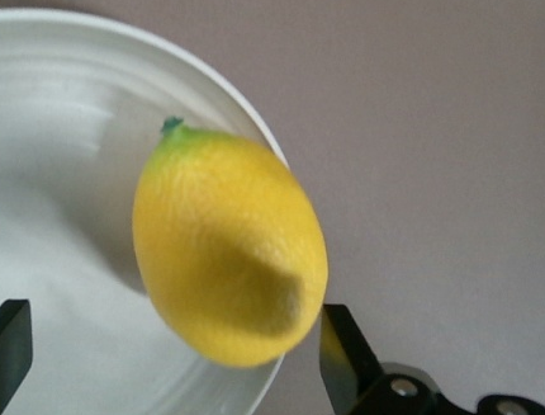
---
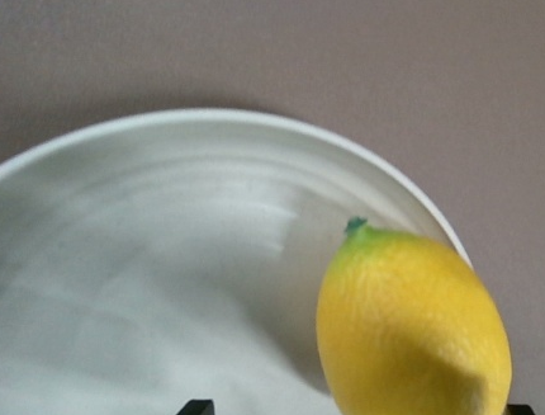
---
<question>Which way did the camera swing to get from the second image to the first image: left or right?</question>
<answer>right</answer>
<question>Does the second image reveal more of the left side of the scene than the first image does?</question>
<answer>yes</answer>
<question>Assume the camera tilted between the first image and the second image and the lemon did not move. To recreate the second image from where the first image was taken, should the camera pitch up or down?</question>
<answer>up</answer>
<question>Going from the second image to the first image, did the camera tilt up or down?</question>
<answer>down</answer>
